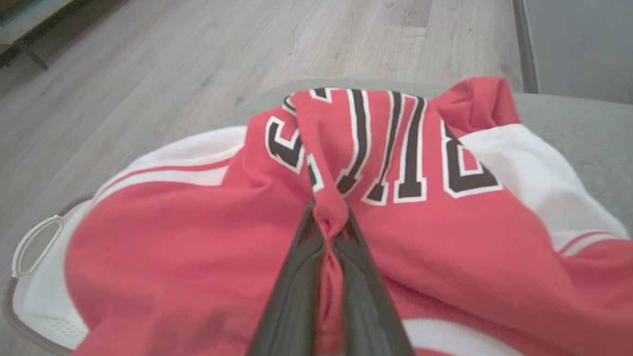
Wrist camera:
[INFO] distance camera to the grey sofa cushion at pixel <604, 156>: 15 centimeters
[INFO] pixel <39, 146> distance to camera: 85 centimeters
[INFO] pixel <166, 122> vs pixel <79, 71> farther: pixel <79, 71>
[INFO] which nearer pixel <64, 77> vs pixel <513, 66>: pixel <513, 66>
